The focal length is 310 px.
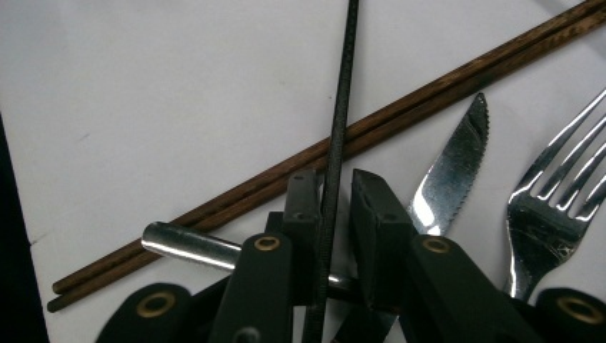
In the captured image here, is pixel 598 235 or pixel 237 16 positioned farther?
pixel 237 16

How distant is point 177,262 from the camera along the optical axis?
0.111 metres

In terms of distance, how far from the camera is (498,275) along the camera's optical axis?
99 millimetres

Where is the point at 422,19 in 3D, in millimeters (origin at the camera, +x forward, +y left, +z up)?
(141, -55, 70)

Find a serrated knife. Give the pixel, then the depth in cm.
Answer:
(450,175), 11.0 cm

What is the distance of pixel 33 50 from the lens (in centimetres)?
15.7

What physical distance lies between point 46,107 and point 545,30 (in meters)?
0.220

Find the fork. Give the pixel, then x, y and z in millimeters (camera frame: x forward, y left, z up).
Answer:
(558, 199), at (105, -87, -10)

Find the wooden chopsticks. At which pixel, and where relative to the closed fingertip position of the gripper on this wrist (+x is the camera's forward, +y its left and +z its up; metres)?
[372,132], offset (0.006, -0.018, 0.021)

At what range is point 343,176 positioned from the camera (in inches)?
4.33

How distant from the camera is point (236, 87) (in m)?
0.137

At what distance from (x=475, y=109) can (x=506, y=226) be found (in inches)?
1.79

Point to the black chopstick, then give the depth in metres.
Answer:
[342,107], 0.122 metres

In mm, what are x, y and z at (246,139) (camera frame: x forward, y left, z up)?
(127, 23, 13)

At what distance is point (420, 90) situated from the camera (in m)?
0.121

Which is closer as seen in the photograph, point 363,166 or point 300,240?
point 300,240

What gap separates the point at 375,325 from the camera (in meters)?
0.088

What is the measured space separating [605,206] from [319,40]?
0.125 metres

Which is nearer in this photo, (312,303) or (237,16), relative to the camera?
(312,303)

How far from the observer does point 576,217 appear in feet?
0.337

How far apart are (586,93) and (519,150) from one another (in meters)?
0.038
